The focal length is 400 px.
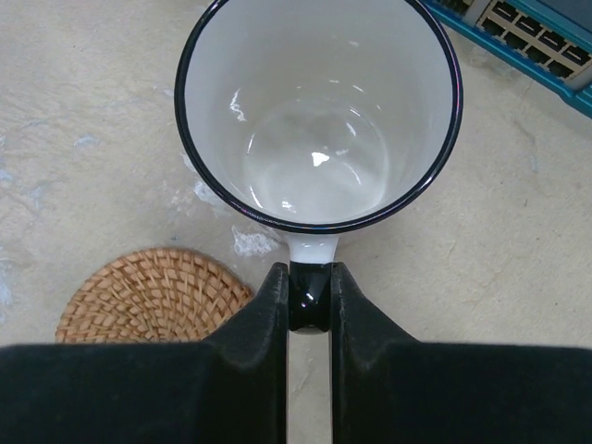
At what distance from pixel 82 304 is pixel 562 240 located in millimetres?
254

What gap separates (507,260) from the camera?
8.23 inches

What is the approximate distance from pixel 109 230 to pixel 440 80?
0.176 meters

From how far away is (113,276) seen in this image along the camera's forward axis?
0.207 metres

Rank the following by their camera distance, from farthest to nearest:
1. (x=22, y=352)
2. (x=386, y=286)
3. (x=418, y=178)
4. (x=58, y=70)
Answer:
1. (x=58, y=70)
2. (x=386, y=286)
3. (x=418, y=178)
4. (x=22, y=352)

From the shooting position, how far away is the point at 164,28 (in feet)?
0.758

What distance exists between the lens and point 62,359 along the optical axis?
38 mm

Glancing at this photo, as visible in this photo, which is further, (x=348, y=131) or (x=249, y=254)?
(x=249, y=254)

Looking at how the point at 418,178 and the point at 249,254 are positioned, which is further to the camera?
the point at 249,254

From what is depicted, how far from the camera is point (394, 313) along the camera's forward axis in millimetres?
207

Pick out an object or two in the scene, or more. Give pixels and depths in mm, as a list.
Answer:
- white mug (317,112): 172 mm
- cork coaster (151,296): 206 mm

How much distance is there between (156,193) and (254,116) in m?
0.081

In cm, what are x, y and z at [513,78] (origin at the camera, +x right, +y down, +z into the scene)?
(12.4, -8.2, 22.3)

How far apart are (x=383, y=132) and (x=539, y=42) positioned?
10.9cm

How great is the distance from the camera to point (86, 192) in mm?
219

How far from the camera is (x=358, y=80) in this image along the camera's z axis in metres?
0.162

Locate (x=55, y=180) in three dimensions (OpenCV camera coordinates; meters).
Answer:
(-0.128, -0.022, 0.220)

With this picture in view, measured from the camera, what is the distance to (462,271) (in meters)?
0.209
